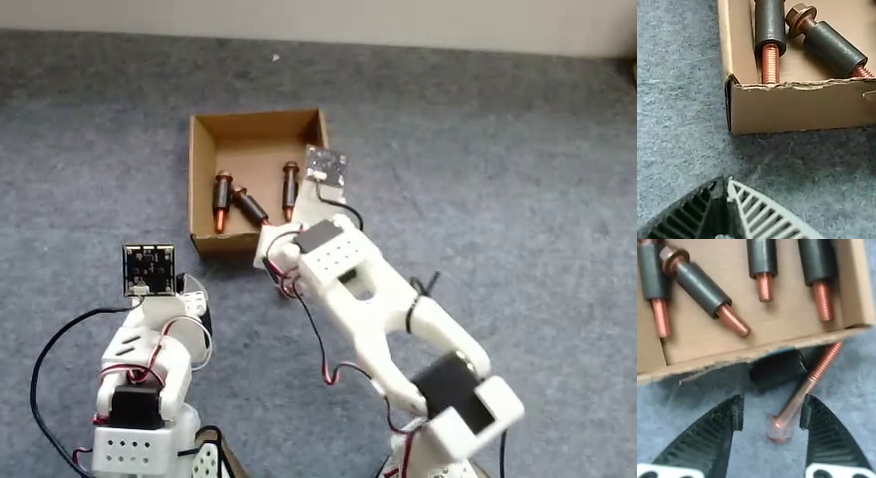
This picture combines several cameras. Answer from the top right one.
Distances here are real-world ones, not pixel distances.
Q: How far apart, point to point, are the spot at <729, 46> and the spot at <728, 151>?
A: ~59 mm
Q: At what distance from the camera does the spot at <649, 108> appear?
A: ~201 mm
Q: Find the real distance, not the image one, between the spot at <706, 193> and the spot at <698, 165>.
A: ~66 mm
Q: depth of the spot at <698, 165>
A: ~185 mm
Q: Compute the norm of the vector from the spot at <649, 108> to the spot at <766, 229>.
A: ~123 mm
